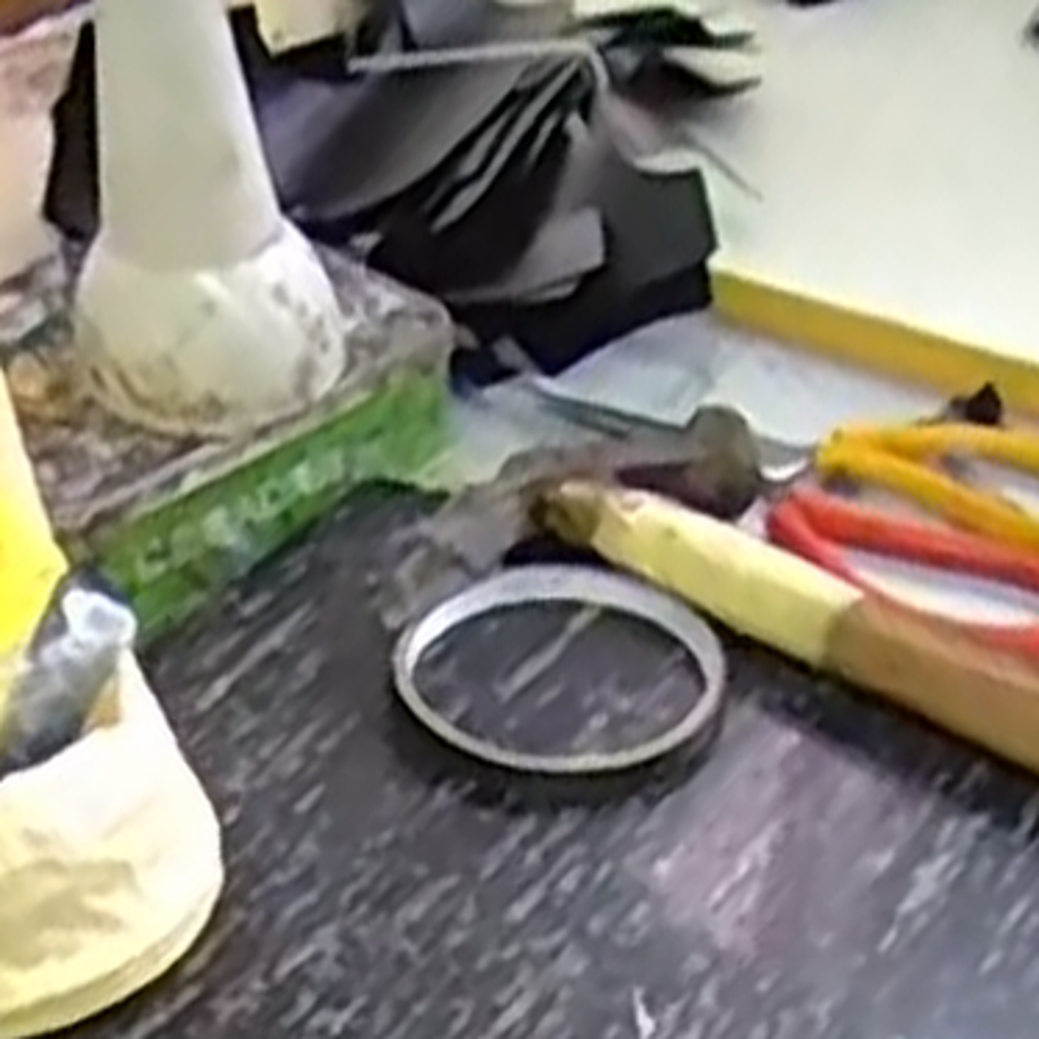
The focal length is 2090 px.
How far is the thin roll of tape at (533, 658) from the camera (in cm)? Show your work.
Edges: (392, 655), (727, 678)
Physical size ≈ 8.6 cm
Apparent size = √((727 − 392)² + (678 − 655)²) = 336 px
Distance from the camera = focal length × physical size / apparent size = 2090 × 8.6 / 336 = 53.5 cm
